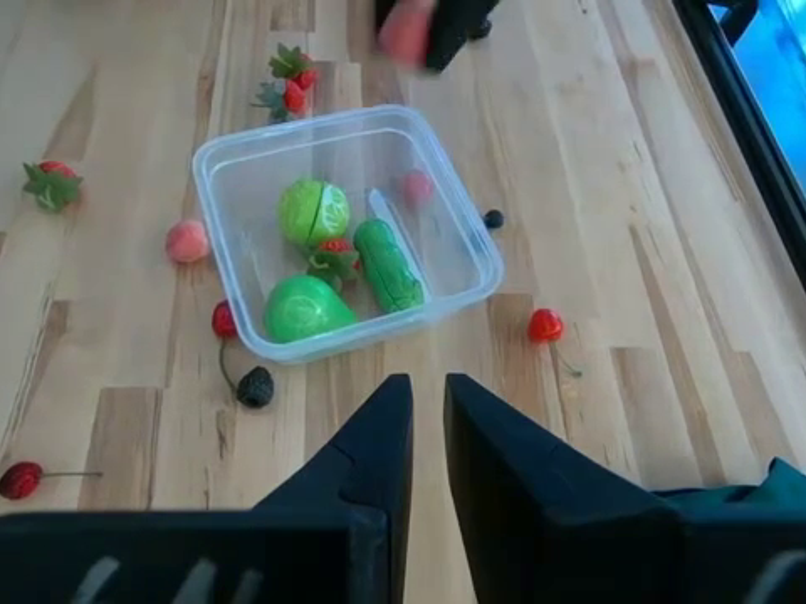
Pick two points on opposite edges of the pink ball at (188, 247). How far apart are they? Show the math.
Real size: about 3.2 cm
Opposite edges: (179, 221), (193, 262)
Size in pixels = sqrt((193 - 179)^2 + (262 - 221)^2) = 43 px
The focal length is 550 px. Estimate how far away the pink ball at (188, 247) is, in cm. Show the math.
Depth = focal length * real size / size in pixels = 550 * 3.2 / 43 = 40.9 cm
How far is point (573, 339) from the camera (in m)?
0.404
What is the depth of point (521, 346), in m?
0.398
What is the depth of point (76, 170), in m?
0.426
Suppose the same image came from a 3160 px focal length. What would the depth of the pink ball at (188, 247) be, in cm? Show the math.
Depth = focal length * real size / size in pixels = 3160 * 3.2 / 43 = 235.2 cm
